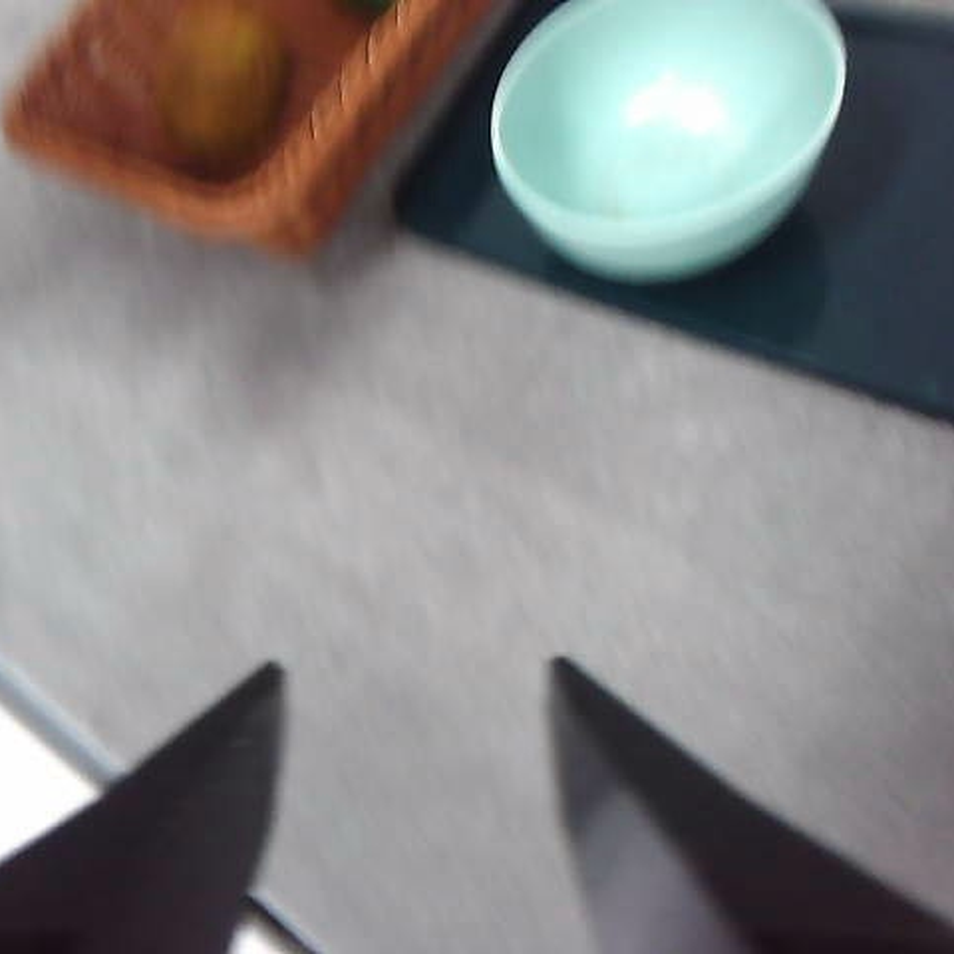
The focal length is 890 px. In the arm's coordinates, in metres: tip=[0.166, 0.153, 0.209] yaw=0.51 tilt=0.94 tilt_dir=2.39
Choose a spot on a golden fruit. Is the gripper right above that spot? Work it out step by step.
Golden fruit: pixel (221, 74)
Spot straight below the gripper: (642, 850)
Gap right in the image ≈ -0.138 m
Gap up in the image ≈ 0.326 m
Image right, in the arm's axes = (cos(yaw), sin(yaw)) = (cos(0.51), sin(0.51)) = (0.873, 0.488)
Image up, in the arm's axes = (-sin(yaw), cos(yaw)) = (-0.488, 0.873)
Move = gap right · image right + gap up · image up = -0.138 · (0.873, 0.488) + 0.326 · (-0.488, 0.873) = (-0.280, 0.217) m
Target = tip + move = (0.166, 0.153) + (-0.280, 0.217) = (-0.114, 0.370) m
Length of the move = √((-0.280)² + 0.217²) = 0.354 m
Lined up (within 0.02 m)? 0.354 ≥ 0.02, so no
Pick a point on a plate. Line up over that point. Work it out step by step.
Plate: pixel (923, 257)
Spot straight below the gripper: (642, 850)
Gap right in the image ≈ 0.123 m
Gap up in the image ≈ 0.190 m
Image right, in the arm's axes = (cos(yaw), sin(yaw)) = (cos(0.51), sin(0.51)) = (0.873, 0.488)
Image up, in the arm's axes = (-sin(yaw), cos(yaw)) = (-0.488, 0.873)
Move = gap right · image right + gap up · image up = 0.123 · (0.873, 0.488) + 0.190 · (-0.488, 0.873) = (0.015, 0.226) m
Target = tip + move = (0.166, 0.153) + (0.015, 0.226) = (0.181, 0.379) m
Length of the move = √(0.015² + 0.226²) = 0.226 m
Lined up before the move (within 0.02 m)? 0.226 ≥ 0.02, so no
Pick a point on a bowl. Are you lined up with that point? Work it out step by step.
Bowl: pixel (666, 126)
Spot straight below the gripper: (642, 850)
Gap right in the image ≈ 0.046 m
Gap up in the image ≈ 0.272 m
Image right, in the arm's axes = (cos(yaw), sin(yaw)) = (cos(0.51), sin(0.51)) = (0.873, 0.488)
Image up, in the arm's axes = (-sin(yaw), cos(yaw)) = (-0.488, 0.873)
Move = gap right · image right + gap up · image up = 0.046 · (0.873, 0.488) + 0.272 · (-0.488, 0.873) = (-0.093, 0.260) m
Target = tip + move = (0.166, 0.153) + (-0.093, 0.260) = (0.073, 0.413) m
Length of the move = √((-0.093)² + 0.260²) = 0.276 m
Lined up (within 0.02 m)? 0.276 ≥ 0.02, so no
